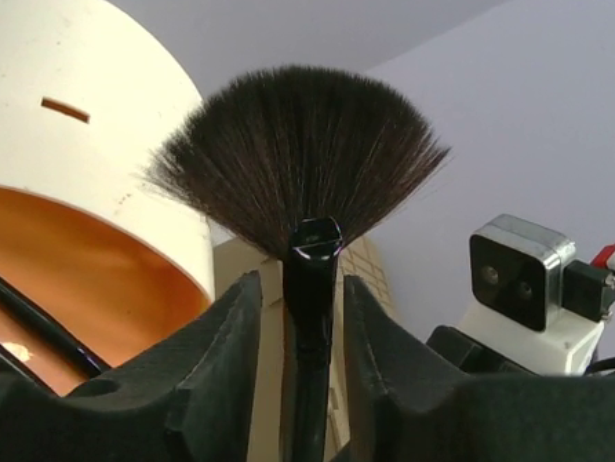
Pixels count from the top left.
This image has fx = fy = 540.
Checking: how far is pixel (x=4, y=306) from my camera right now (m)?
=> 0.264 m.
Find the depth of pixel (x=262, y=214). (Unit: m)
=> 0.134 m.
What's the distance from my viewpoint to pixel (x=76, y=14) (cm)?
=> 30.8 cm.
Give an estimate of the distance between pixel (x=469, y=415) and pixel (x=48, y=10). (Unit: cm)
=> 33.5 cm.
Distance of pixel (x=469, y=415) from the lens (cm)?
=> 3.4 cm.
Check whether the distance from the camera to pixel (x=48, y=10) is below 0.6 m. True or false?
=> True.
